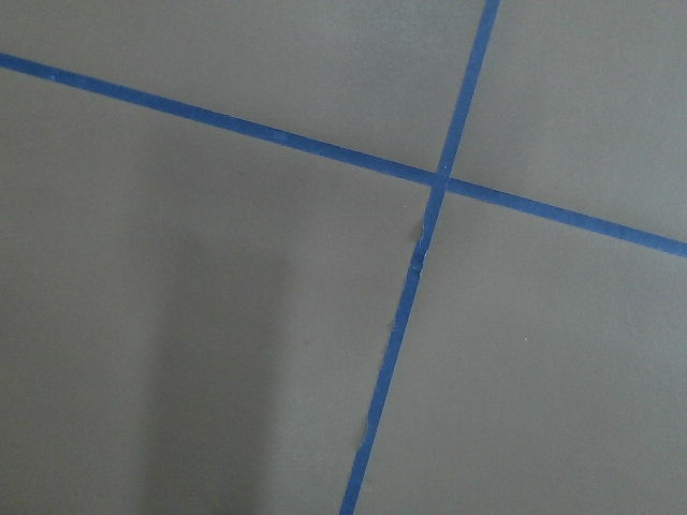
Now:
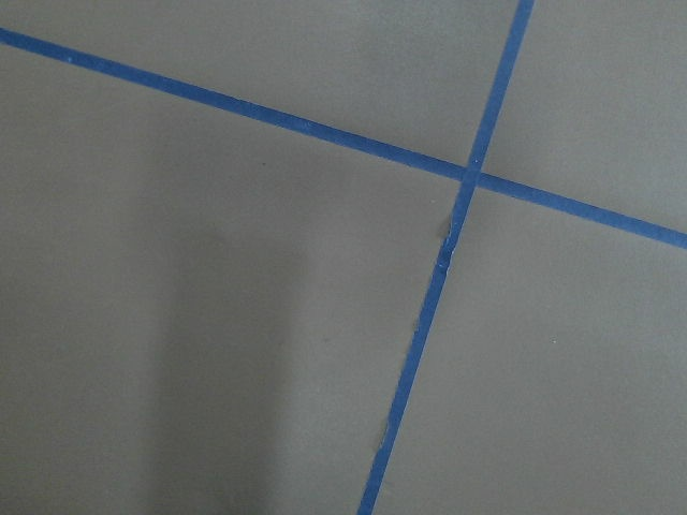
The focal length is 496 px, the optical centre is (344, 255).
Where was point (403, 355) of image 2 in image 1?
[380, 355]
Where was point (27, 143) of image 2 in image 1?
[12, 158]
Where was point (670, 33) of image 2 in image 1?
[625, 43]
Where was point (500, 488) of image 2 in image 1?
[478, 483]
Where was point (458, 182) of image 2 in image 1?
[429, 188]
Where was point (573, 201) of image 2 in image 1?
[539, 203]
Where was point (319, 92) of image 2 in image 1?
[293, 105]
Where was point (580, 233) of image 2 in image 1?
[546, 234]
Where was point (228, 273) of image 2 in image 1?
[209, 279]
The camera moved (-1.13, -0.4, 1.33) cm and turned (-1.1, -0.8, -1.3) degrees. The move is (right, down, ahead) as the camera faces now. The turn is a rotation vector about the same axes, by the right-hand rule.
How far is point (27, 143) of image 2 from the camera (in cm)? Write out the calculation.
In image 1: (12, 158)
Lens distortion: small
Corrected for the turn = (12, 158) rotated by (1.1, 0.8, 1.3) degrees = (23, 142)
Disparity in x = 23 − 27 = -4 px, too small to triangulate
Estimated depth ≈ 34.4 cm
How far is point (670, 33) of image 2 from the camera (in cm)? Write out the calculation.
In image 1: (625, 43)
Lens distortion: small
Corrected for the turn = (625, 43) rotated by (1.1, 0.8, 1.3) degrees = (642, 36)
Disparity in x = 642 − 670 = -28 px
Pixels from centre = 642 − 344 = 298 px
Depth = (focal length × move right − pixels from centre × move ahead) / disparity = (496 × (-1.13) − 298 × 1.33) / (-28) = (-560.48 − 396.34) / (-28) = -956.82 / (-28) = 34.2 cm
